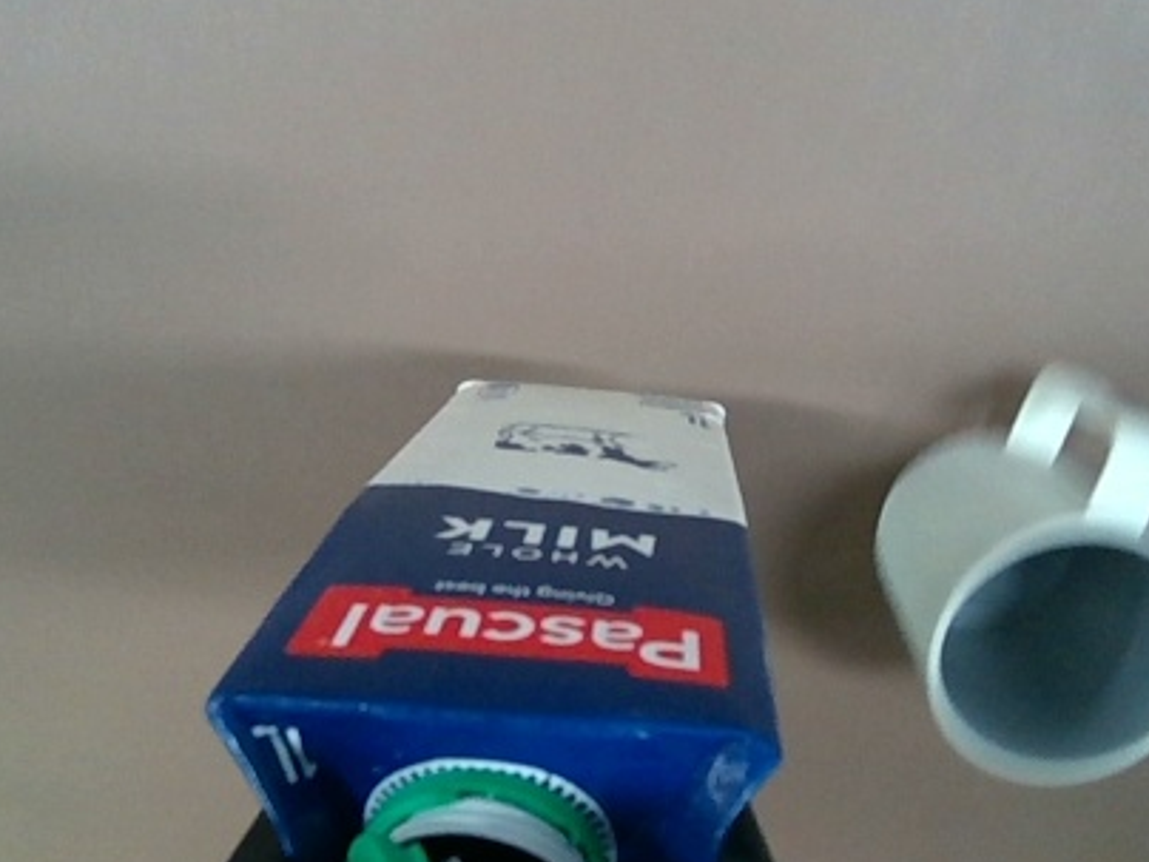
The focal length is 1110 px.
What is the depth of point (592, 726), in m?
0.120
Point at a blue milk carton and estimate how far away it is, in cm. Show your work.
Pixel: (496, 718)
Edge pixels: (242, 765), (776, 739)
Size in the image = √((776 - 242)² + (765 - 739)²) = 535 px
Real size ≈ 6.0 cm
Depth = focal length × real size / size in the image = 1110 × 6.0 / 535 = 12.4 cm
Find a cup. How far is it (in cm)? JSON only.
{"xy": [1059, 618], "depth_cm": 39.3}
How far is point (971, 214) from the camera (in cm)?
37.2
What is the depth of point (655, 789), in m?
0.123
